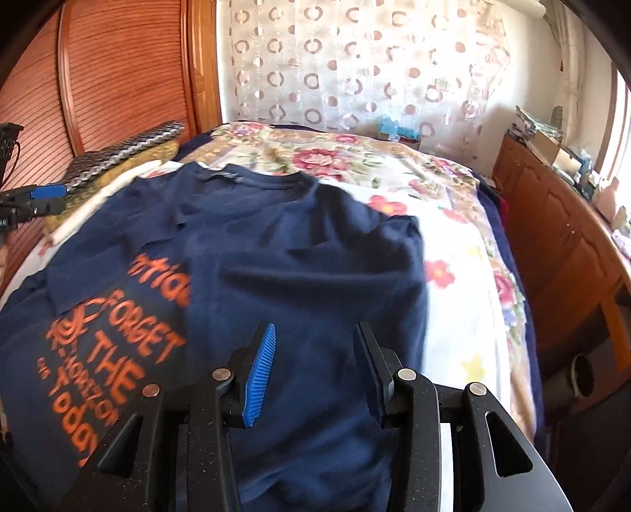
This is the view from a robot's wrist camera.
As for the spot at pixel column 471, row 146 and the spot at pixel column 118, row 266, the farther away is the spot at pixel column 471, row 146.
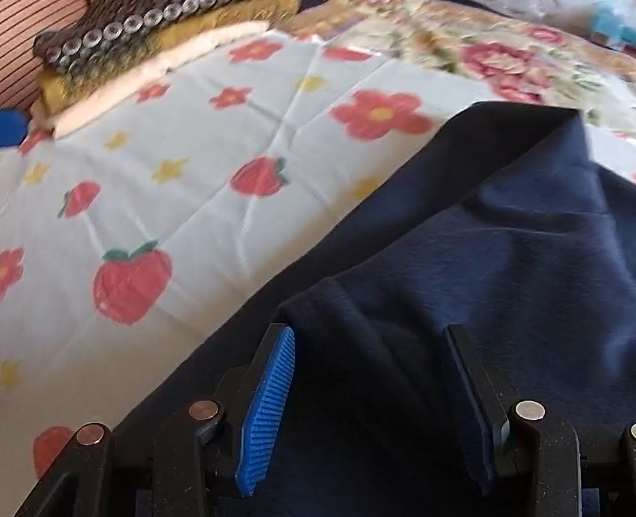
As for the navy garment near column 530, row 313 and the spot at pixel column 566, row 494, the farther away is the navy garment near column 530, row 313.
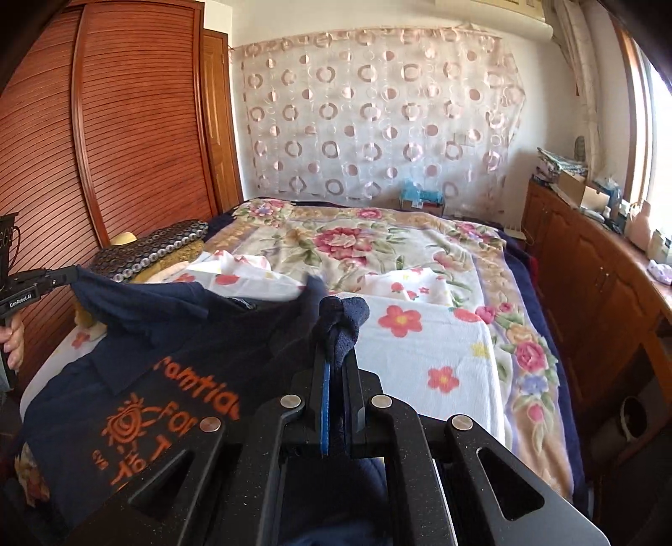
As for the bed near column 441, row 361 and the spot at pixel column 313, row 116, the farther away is the spot at pixel column 313, row 116.
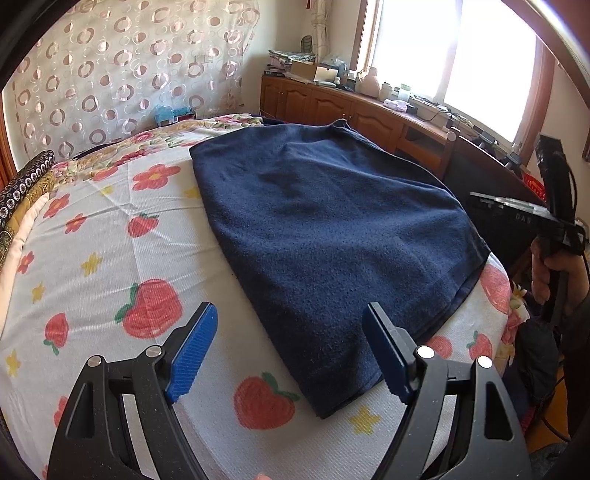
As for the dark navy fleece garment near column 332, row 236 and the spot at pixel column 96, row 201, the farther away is the spot at pixel column 96, row 201.
